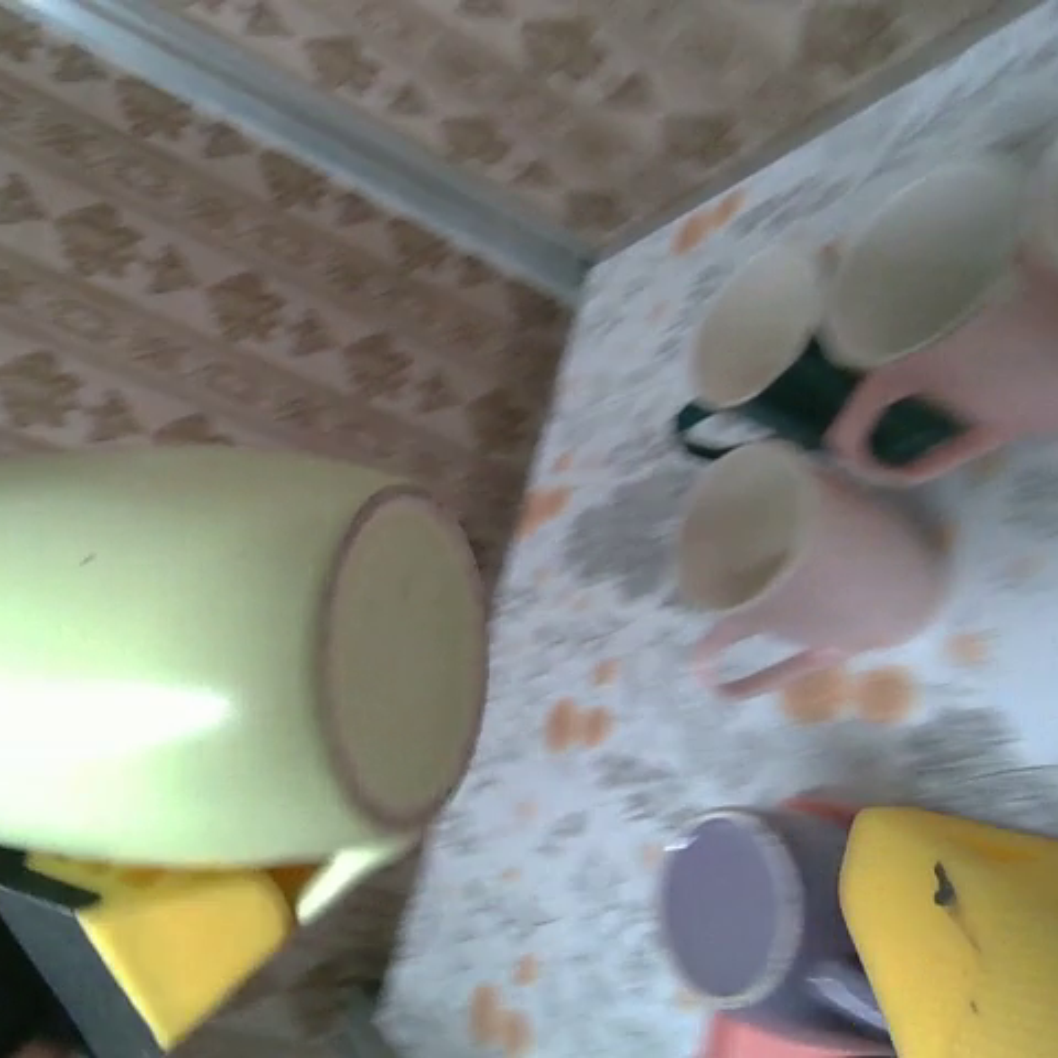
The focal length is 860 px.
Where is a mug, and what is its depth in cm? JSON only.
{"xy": [111, 651], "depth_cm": 12.8}
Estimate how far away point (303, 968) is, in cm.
75.8
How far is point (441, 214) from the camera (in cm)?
84.6
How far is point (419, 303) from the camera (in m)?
0.848
